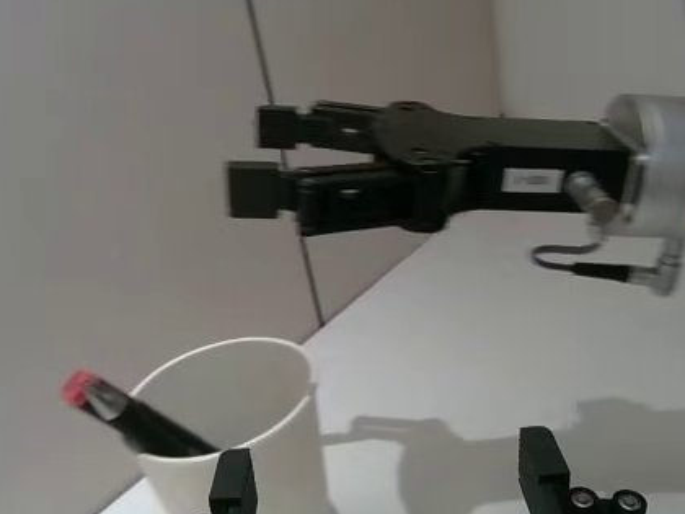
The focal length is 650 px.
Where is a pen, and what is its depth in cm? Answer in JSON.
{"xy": [142, 418], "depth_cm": 25.7}
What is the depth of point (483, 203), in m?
0.252
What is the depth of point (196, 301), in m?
0.440
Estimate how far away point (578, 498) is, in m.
0.148
